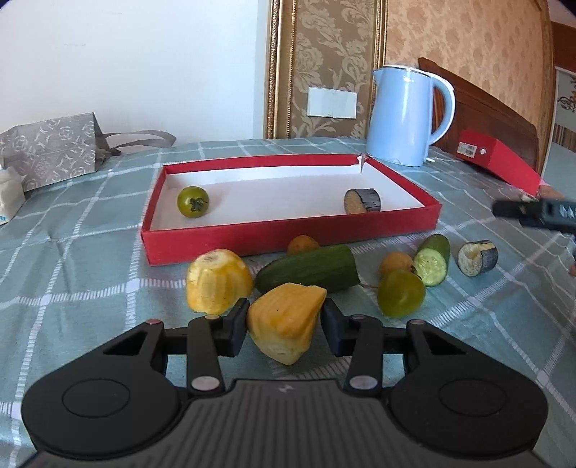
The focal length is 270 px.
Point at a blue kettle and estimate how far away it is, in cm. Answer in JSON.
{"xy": [407, 115], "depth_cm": 50.9}
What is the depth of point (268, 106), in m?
0.671
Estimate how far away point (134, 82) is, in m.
0.570
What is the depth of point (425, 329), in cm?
8.5
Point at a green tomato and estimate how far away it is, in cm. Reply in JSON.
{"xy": [193, 202], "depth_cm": 25.9}
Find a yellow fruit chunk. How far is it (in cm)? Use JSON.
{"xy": [288, 306], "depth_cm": 12.8}
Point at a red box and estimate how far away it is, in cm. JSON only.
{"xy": [500, 162], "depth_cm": 56.0}
